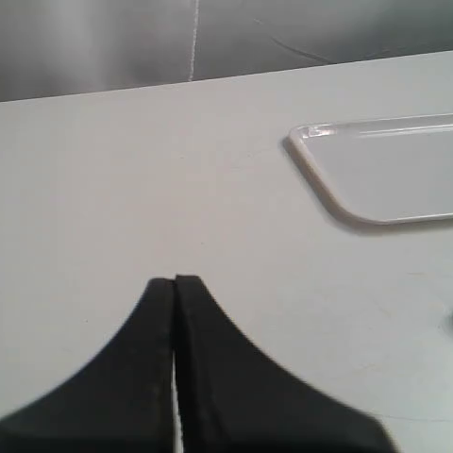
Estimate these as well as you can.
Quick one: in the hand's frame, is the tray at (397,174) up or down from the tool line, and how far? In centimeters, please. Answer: 5.5 centimeters down
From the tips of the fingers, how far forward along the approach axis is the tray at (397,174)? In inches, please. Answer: 12.7 inches
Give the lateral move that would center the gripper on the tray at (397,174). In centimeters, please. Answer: 21.3 centimeters to the right
